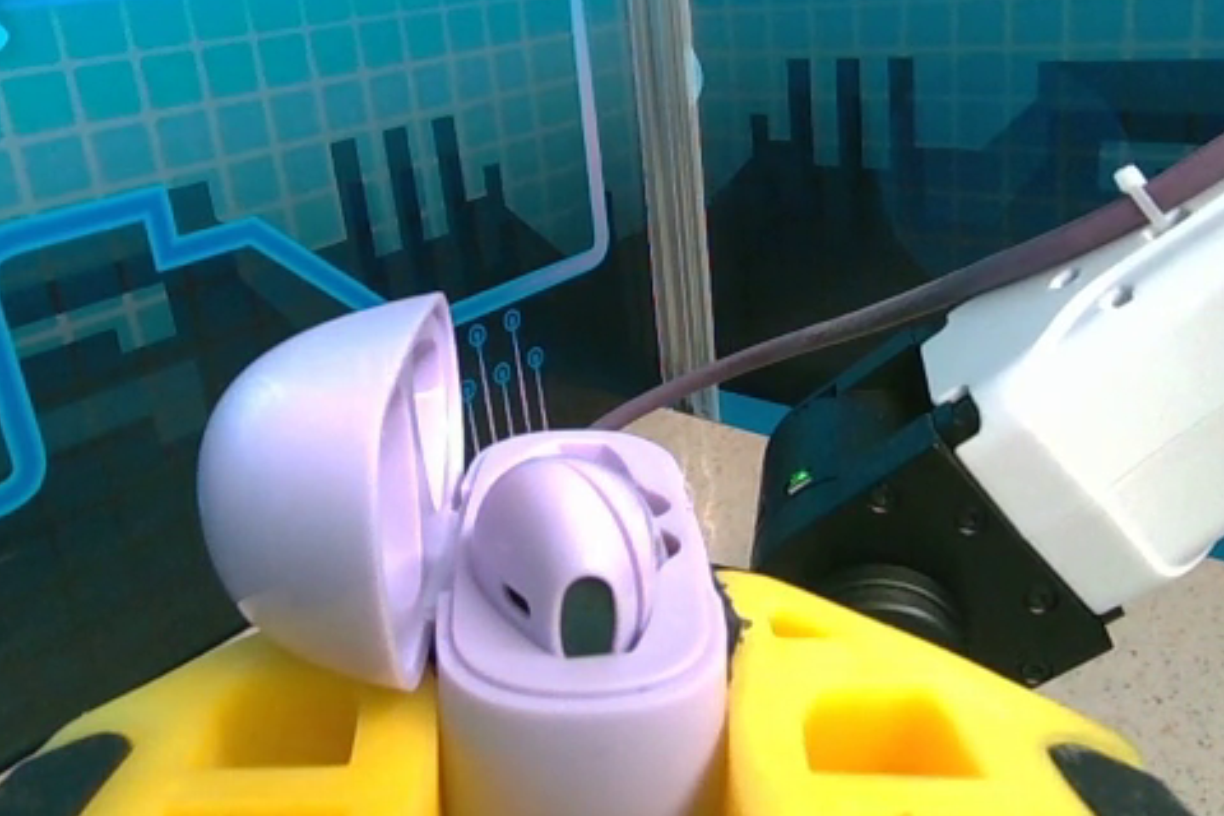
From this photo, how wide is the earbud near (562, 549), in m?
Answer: That'd be about 0.013 m.
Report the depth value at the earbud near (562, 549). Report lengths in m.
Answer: About 0.064 m from the camera.
